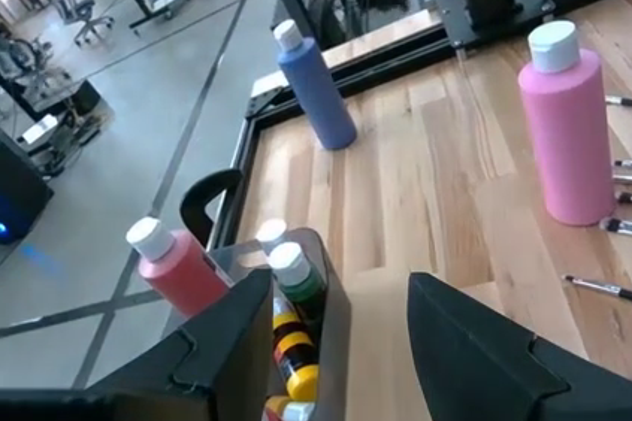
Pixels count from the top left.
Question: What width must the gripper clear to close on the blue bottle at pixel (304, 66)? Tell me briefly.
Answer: 4.8cm or so.

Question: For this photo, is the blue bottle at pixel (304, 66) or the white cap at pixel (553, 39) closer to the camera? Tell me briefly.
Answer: The white cap is nearer.

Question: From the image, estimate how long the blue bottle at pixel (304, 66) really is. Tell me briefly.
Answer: Roughly 16.8cm at its longest.

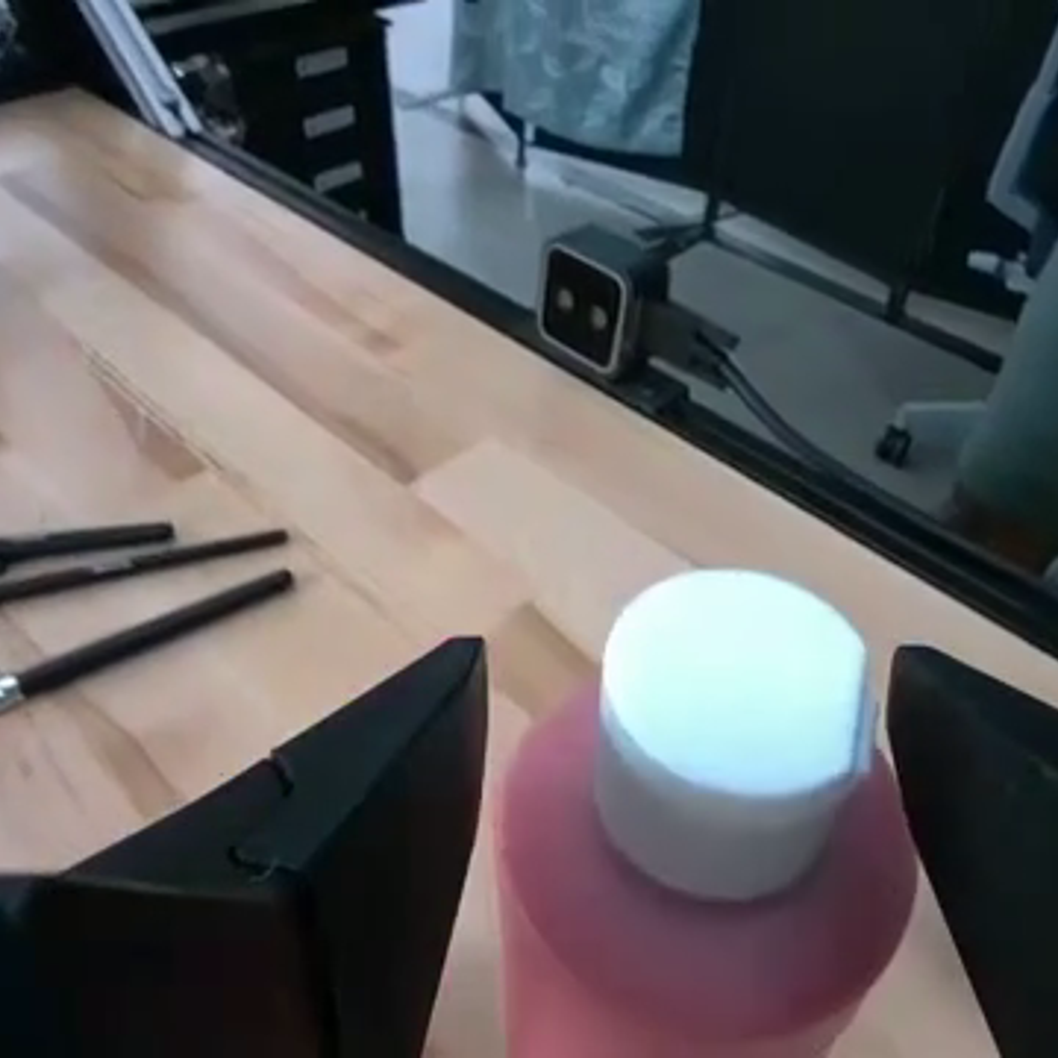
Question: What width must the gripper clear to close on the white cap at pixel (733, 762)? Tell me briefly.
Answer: 2.7cm or so.

